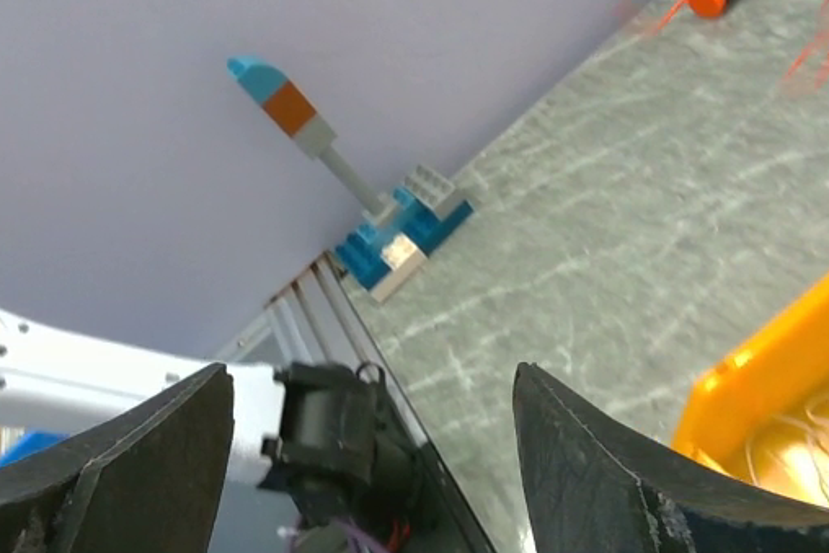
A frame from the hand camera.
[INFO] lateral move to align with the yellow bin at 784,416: 23 centimeters to the right
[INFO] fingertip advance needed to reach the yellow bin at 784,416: 11 centimeters
